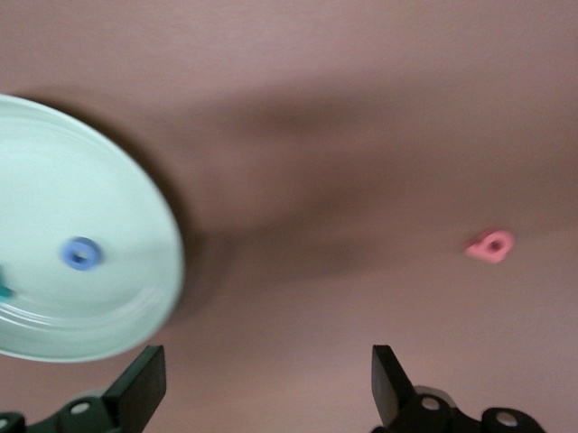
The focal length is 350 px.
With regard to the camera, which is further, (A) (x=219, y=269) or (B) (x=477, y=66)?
(A) (x=219, y=269)

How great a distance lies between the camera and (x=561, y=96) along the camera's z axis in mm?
231

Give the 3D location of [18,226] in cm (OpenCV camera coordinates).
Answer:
(-19.3, 0.5, 24.5)

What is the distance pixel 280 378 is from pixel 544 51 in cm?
32.4

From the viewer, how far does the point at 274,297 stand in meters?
0.29

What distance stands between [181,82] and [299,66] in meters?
0.07

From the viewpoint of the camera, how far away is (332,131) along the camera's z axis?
0.765 ft

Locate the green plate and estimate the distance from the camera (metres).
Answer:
[55, 189], 0.235 metres

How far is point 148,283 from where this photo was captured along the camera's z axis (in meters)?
0.26

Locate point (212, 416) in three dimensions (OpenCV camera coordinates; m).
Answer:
(-0.078, 0.193, 0.342)

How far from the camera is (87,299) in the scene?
10.62 inches

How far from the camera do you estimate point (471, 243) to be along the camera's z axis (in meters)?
0.28

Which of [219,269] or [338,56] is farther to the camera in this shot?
[219,269]

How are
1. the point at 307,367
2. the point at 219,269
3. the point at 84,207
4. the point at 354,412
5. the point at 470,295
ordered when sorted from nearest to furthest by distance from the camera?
the point at 84,207, the point at 219,269, the point at 470,295, the point at 307,367, the point at 354,412

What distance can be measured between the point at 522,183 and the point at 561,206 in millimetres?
41

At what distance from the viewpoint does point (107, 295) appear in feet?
0.88

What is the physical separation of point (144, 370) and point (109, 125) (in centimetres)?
16.3

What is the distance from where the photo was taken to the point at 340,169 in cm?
24.5
